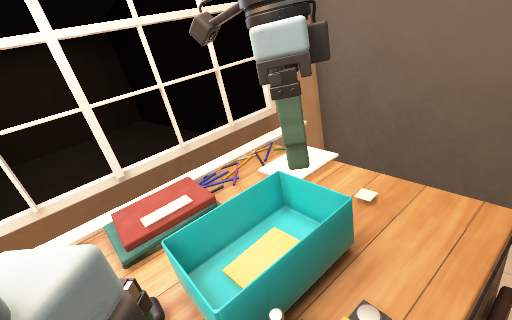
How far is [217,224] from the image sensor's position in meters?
0.646

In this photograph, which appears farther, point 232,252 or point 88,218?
point 88,218

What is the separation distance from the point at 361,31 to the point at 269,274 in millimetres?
1717

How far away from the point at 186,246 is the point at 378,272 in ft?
1.416

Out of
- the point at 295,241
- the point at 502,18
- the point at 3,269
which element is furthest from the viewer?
the point at 502,18

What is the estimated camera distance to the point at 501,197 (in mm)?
1450

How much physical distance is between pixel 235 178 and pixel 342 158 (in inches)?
57.11

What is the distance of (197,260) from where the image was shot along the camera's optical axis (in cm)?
63.3

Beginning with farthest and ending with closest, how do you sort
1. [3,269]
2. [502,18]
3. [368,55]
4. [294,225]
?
1. [368,55]
2. [502,18]
3. [294,225]
4. [3,269]

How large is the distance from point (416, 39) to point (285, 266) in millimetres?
1553

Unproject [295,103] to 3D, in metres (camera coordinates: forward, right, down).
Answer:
(0.223, 0.034, -0.048)

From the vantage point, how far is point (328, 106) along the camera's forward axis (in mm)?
2124

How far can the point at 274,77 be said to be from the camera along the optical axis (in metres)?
0.215

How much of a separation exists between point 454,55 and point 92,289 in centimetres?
175.9

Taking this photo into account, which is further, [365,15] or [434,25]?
[365,15]

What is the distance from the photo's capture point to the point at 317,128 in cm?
224.1

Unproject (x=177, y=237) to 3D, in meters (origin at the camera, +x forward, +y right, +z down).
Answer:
(0.584, -0.176, 0.174)

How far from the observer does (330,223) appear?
1.732 ft

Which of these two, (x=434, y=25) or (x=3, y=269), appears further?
(x=434, y=25)

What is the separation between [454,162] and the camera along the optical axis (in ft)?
5.126

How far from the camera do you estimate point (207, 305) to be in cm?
40.2

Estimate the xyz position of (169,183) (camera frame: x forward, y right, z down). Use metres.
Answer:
(1.116, -0.371, 0.101)

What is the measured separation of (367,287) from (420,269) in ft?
0.399
